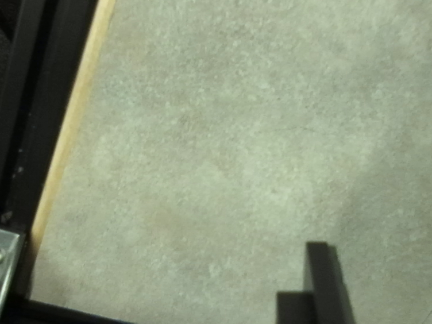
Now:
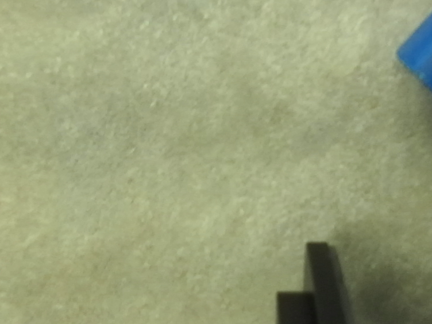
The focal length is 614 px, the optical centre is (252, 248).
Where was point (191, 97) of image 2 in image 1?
out of view
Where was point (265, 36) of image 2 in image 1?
out of view
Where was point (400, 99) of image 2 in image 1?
out of view
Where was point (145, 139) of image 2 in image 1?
out of view
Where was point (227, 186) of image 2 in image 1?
out of view
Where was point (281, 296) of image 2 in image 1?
on the gripper
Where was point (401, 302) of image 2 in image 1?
out of view
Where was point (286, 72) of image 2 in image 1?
out of view
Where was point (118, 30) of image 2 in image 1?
out of view
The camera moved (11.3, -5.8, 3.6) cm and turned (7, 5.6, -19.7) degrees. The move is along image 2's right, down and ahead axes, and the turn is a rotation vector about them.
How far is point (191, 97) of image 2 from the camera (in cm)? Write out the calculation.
Same point in image 1: out of view, so can't triangulate
Depth: about 14.7 cm
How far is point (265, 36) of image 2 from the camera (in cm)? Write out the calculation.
Same point in image 1: out of view, so can't triangulate
Depth: about 14.0 cm
